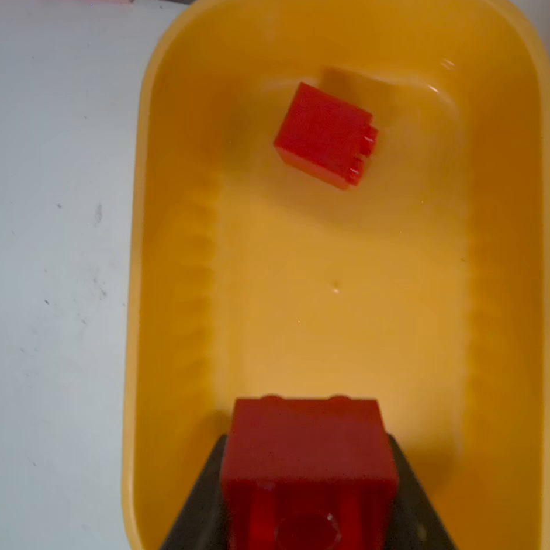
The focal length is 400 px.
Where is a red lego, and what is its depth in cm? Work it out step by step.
Position in the image: (307, 472)
Edges: (222, 492), (395, 492)
Size in the image = 395 - 222 = 173 px
Actual size: about 2.8 cm
Distance = focal length * actual size / size in the image = 400 * 2.8 / 173 = 6.5 cm
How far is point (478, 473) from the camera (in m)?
0.186
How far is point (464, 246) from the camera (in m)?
0.203
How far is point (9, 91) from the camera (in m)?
0.248
